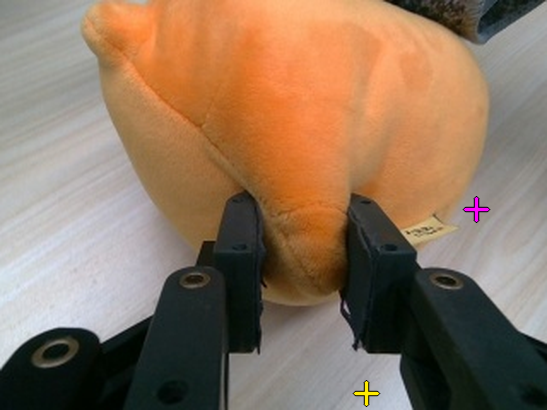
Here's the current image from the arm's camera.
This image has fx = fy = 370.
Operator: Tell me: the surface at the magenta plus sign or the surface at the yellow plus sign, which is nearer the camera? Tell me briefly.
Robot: the surface at the yellow plus sign
